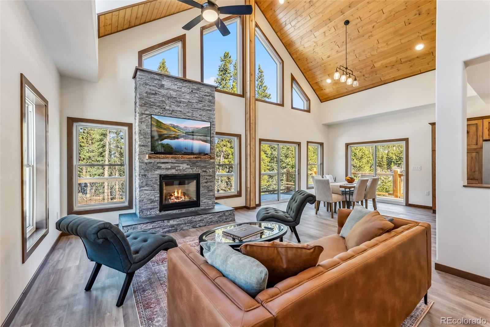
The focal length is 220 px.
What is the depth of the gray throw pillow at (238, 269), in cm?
112.0
